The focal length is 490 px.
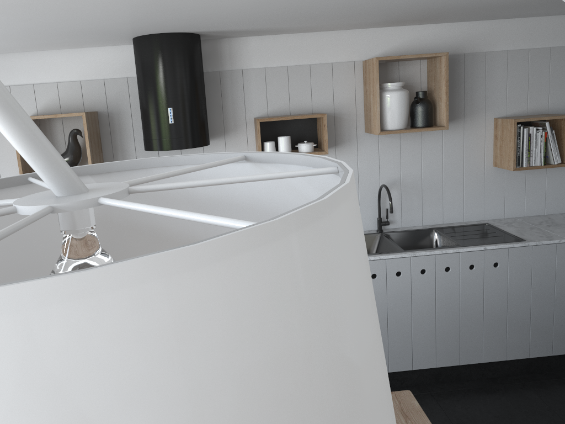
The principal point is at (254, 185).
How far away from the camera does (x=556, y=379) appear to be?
308 centimetres

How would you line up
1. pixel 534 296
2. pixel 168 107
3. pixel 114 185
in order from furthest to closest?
1. pixel 534 296
2. pixel 168 107
3. pixel 114 185

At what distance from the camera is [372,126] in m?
3.21

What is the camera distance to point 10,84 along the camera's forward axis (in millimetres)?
3201

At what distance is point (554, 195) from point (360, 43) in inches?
71.5

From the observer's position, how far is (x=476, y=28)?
3.33m

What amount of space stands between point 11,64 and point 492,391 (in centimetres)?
370

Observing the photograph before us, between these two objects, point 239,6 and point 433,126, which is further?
point 433,126

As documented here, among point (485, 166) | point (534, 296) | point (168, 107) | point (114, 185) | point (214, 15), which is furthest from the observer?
point (485, 166)

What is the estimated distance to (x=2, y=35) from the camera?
2.47 m

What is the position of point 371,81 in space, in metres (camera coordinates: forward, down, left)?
(3.15, -0.67, -0.75)

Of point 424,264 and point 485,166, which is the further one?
point 485,166

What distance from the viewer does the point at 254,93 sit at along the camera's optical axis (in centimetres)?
330

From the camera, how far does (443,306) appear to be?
3030mm

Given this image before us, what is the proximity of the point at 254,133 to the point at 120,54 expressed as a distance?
1.03 m

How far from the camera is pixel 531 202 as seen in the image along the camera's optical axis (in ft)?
11.7

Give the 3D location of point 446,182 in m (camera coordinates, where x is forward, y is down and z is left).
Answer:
(3.49, -0.02, -1.37)

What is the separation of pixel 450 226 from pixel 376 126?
97 centimetres

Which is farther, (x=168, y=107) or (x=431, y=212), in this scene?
(x=431, y=212)

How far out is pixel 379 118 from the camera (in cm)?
309

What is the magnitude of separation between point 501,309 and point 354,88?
171 cm

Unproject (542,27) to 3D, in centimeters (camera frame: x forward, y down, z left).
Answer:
(335, -109, -198)

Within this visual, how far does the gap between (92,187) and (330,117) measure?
3097 mm
